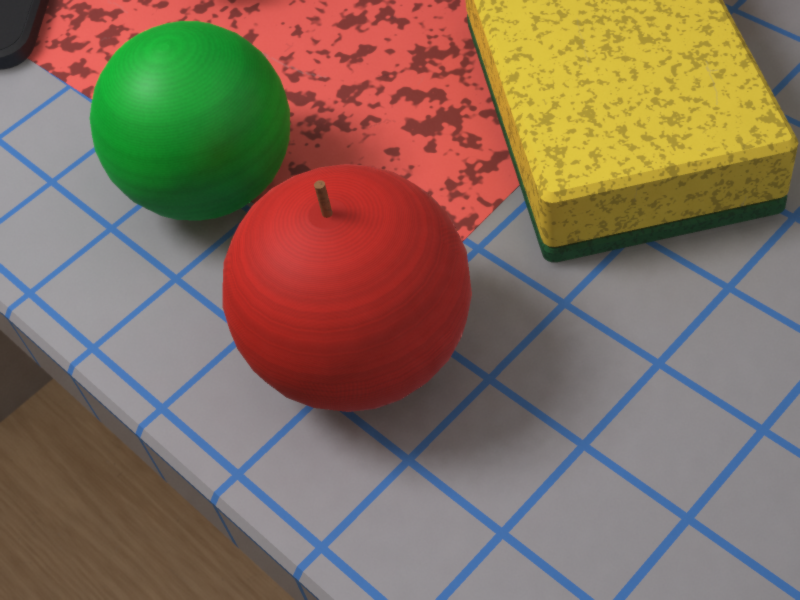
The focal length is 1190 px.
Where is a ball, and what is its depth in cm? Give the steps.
Position in the image: (190, 120)
Edge pixels: (90, 120), (289, 120)
Size in pixels = 289 - 90 = 199 px
Physical size ≈ 5.5 cm
Depth = focal length · physical size / size in pixels = 1190 · 5.5 / 199 = 32.9 cm
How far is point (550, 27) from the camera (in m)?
0.348
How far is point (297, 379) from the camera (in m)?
0.280
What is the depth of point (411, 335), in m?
0.276
